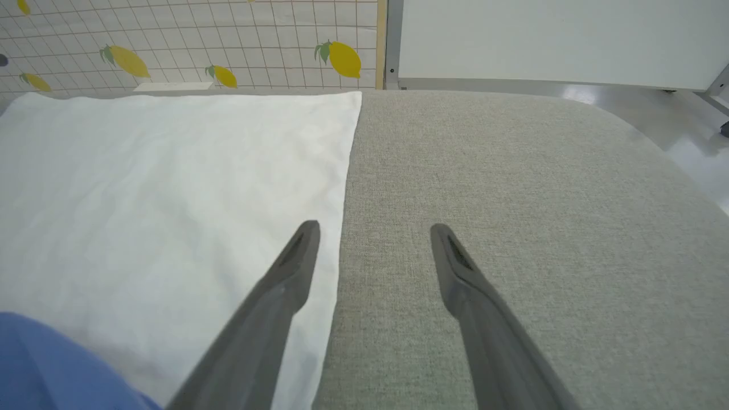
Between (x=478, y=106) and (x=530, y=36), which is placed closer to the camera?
(x=478, y=106)

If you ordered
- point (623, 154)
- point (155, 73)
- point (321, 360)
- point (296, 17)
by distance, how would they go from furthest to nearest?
point (155, 73) > point (296, 17) > point (623, 154) > point (321, 360)

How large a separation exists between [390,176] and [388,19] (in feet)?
2.502

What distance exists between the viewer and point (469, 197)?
184mm

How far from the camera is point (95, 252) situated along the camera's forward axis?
147 millimetres

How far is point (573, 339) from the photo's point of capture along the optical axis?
13.0cm

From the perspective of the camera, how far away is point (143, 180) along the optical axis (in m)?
0.186

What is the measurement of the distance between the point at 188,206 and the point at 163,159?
0.061m

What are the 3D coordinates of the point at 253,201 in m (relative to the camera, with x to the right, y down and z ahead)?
(-0.069, -0.002, 0.174)

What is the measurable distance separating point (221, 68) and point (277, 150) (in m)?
0.717

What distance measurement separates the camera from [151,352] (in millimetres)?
117

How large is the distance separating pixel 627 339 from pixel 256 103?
310mm

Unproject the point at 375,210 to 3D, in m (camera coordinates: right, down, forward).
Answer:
(0.007, 0.004, 0.173)

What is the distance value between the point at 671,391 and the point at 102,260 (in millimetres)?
288

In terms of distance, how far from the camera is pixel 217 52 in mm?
726

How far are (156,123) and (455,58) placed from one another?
876 millimetres

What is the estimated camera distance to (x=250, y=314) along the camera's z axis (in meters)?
0.066

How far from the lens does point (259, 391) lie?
0.060 meters

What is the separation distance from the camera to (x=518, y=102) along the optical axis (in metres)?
0.296

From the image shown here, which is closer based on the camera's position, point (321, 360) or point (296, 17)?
point (321, 360)

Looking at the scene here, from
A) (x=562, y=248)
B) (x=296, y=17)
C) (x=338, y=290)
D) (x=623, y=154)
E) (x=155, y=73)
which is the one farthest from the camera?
(x=155, y=73)

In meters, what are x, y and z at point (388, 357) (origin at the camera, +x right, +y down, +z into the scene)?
(0.010, 0.066, 0.121)
